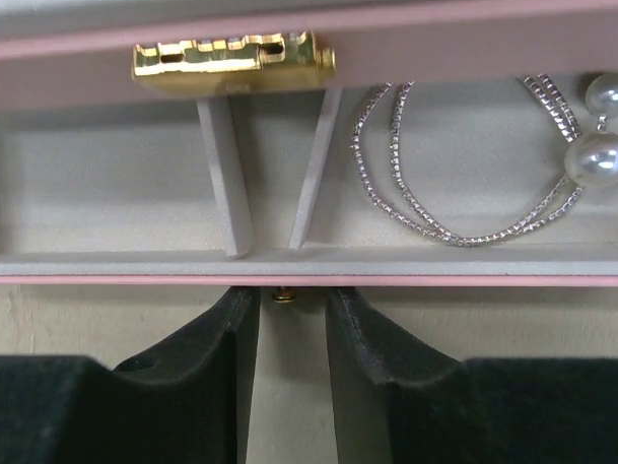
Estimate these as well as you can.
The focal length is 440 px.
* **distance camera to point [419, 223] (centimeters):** 15
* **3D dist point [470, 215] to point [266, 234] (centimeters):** 7
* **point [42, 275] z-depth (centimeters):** 13
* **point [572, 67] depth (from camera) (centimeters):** 10
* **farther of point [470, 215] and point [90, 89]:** point [470, 215]
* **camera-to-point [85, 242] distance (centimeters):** 16
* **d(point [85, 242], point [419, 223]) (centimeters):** 12
